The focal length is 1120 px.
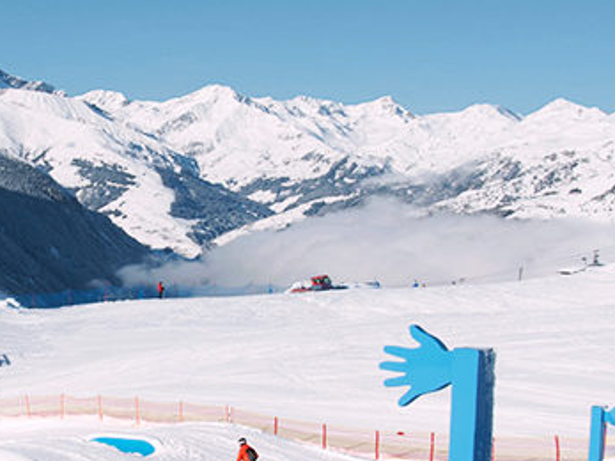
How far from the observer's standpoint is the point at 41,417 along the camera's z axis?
32.6m

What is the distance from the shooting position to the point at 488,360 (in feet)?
39.0

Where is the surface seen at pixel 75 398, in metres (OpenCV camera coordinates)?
(-7.89, 5.72, 37.50)

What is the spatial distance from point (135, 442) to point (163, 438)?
27.2 inches

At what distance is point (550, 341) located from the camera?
4367 cm

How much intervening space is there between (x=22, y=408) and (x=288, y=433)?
10348mm

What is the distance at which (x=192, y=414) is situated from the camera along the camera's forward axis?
32.9 meters

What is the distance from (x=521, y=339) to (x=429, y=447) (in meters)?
18.8

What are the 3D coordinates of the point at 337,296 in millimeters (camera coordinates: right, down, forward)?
(1460, 3756, 64645)

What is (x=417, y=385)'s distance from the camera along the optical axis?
12.1m

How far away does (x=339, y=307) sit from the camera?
60.9 metres

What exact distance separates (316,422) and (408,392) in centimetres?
1912

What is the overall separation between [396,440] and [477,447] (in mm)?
17060

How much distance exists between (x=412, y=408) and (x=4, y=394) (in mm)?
14933

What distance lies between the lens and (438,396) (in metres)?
35.2

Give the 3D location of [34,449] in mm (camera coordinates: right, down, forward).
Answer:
(-5606, 4514, 22609)

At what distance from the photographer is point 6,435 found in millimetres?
29634

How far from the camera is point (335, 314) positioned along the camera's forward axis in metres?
58.9
